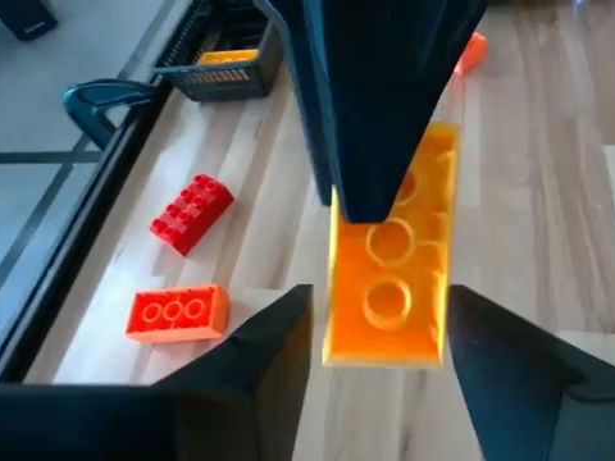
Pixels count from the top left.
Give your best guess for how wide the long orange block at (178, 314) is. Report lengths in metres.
About 0.036 metres.

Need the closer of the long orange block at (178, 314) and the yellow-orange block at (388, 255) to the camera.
The yellow-orange block.

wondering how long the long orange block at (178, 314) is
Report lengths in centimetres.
About 6.7 centimetres.

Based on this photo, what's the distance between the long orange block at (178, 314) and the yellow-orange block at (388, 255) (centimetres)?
About 22.5 centimetres.

